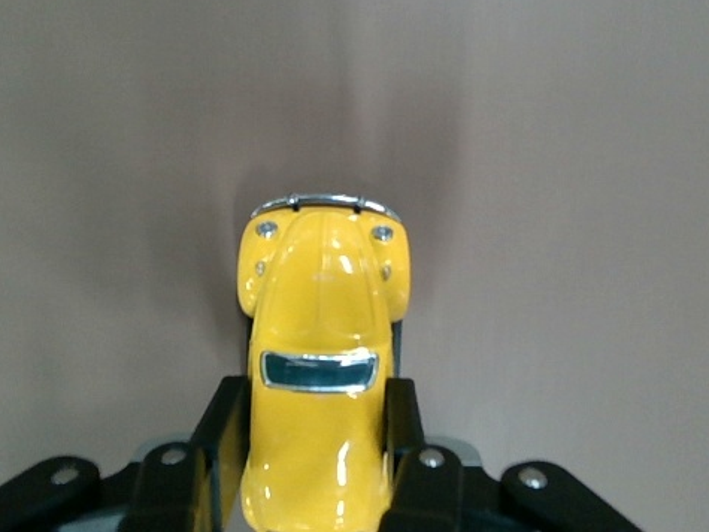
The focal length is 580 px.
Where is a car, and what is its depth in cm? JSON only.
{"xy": [323, 272], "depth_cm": 14.2}
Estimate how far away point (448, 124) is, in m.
0.164
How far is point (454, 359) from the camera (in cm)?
17.6
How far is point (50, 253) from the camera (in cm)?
16.7
